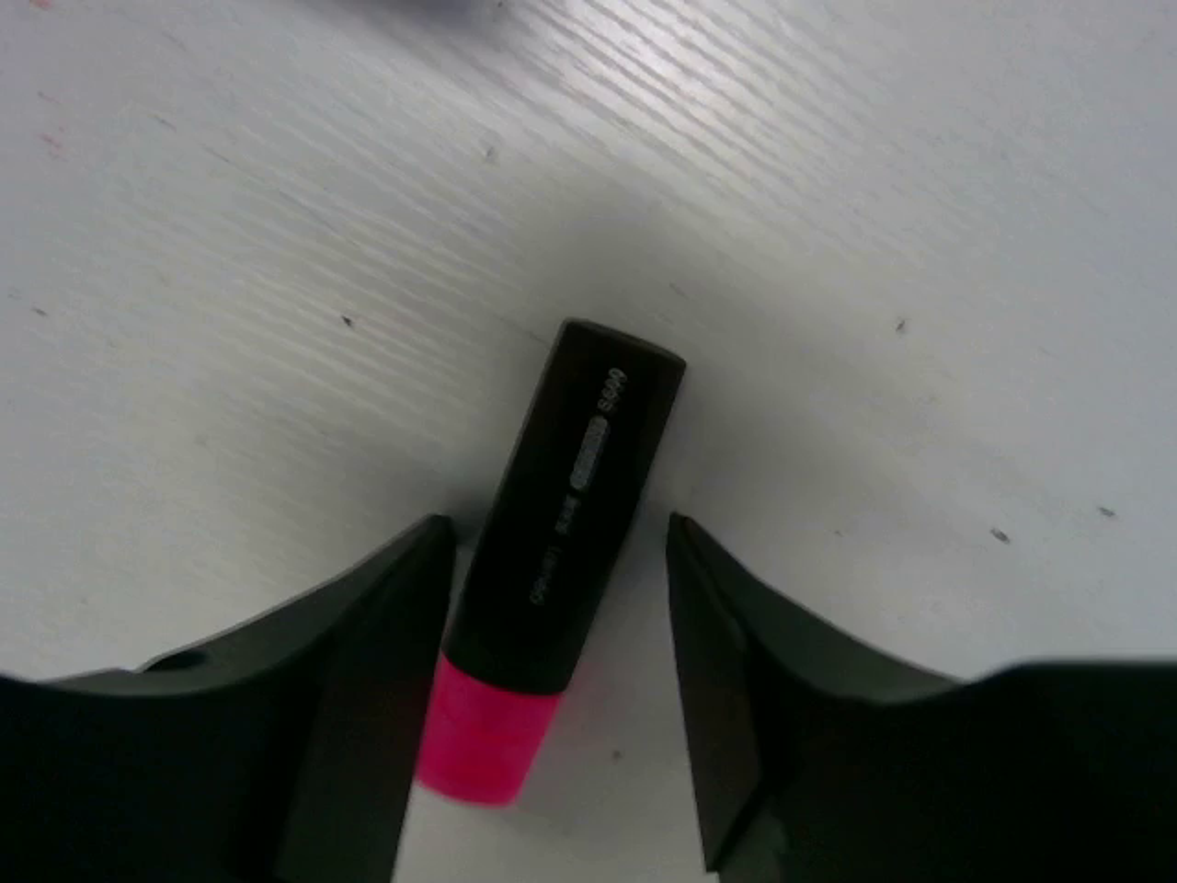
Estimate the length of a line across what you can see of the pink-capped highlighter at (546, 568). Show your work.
Real size ≈ 2.6 cm
Opposite edges: (478, 543), (602, 590)
Size in the image = sqrt((602 - 478)^2 + (590 - 543)^2) = 133 px
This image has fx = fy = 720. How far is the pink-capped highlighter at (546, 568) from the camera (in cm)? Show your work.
Depth = focal length * real size / size in the image = 720 * 2.6 / 133 = 14.1 cm
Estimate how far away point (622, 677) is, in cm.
16.3
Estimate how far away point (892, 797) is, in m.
0.05
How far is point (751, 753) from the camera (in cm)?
7.2
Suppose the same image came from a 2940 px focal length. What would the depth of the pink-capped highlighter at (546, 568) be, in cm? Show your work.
Depth = focal length * real size / size in the image = 2940 * 2.6 / 133 = 57.5 cm
